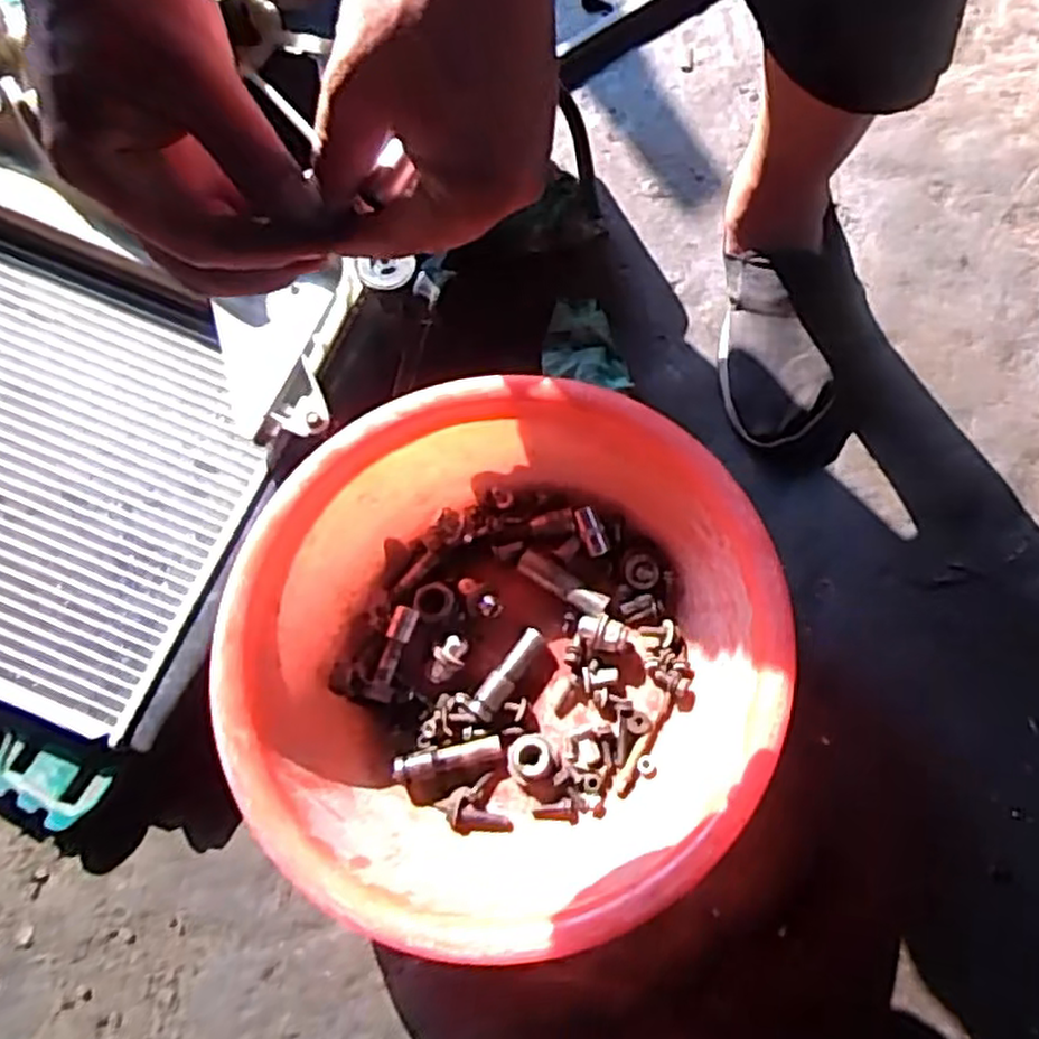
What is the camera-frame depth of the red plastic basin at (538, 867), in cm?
60.0
